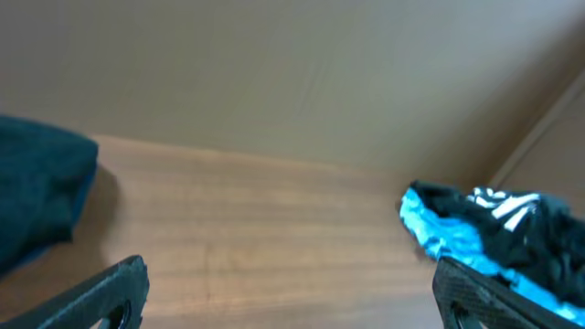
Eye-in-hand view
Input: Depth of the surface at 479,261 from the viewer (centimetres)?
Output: About 51.6 centimetres
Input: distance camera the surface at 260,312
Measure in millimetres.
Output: About 333 millimetres
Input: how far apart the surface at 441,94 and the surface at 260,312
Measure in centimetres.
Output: About 67.6 centimetres
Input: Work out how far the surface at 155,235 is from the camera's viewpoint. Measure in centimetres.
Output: About 38.5 centimetres
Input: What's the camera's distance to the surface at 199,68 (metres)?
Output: About 0.547 metres
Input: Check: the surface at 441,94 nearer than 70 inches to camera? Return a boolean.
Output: True
